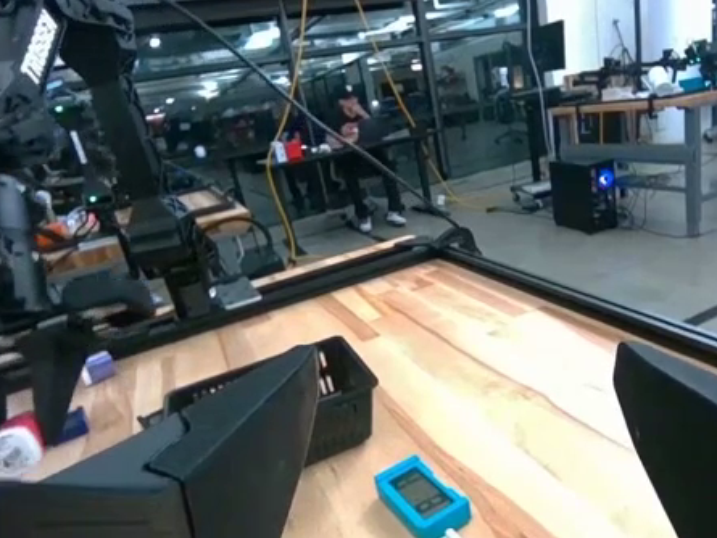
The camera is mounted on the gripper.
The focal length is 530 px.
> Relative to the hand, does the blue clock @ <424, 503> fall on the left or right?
Left.
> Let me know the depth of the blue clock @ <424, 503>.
Around 327mm.
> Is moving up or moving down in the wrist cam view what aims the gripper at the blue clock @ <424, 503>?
Down.
